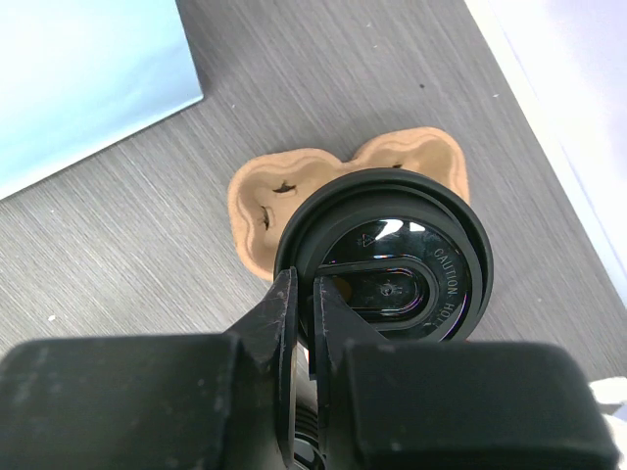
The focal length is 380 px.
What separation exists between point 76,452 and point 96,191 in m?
0.364

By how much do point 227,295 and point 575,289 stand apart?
0.416 meters

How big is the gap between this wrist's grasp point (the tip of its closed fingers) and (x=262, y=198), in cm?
20.8

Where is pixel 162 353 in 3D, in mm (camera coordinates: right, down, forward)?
(-13, 10, 33)

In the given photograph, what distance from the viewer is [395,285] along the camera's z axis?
5.67 inches

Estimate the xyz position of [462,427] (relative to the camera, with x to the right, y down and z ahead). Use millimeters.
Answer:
(12, 15, 30)

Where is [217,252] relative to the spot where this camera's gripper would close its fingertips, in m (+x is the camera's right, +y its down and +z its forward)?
(-0.091, -0.001, 0.220)

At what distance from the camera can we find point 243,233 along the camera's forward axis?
312mm

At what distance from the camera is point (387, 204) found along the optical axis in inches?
5.39

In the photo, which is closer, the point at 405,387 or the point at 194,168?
the point at 405,387

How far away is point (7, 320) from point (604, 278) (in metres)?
0.652

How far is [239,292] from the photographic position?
377 mm

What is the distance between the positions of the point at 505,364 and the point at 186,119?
36.5cm

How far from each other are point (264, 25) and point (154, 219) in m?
0.208

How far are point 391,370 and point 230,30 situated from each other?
1.264 feet

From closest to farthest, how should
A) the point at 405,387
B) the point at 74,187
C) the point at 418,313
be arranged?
the point at 405,387, the point at 418,313, the point at 74,187

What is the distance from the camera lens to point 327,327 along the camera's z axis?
0.292 feet

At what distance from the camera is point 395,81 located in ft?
1.282

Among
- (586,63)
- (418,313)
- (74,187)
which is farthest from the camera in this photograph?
(586,63)

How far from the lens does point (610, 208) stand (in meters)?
0.461

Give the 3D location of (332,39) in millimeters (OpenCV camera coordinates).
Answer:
(17, -190, 373)

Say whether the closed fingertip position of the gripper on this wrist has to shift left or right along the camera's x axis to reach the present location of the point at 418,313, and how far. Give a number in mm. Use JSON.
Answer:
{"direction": "right", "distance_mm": 42}

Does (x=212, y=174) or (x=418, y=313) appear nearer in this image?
(x=418, y=313)

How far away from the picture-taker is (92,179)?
339 mm

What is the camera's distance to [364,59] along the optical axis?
382 millimetres

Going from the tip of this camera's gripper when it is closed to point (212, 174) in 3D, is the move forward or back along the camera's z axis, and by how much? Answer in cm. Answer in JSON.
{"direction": "forward", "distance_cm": 21.2}
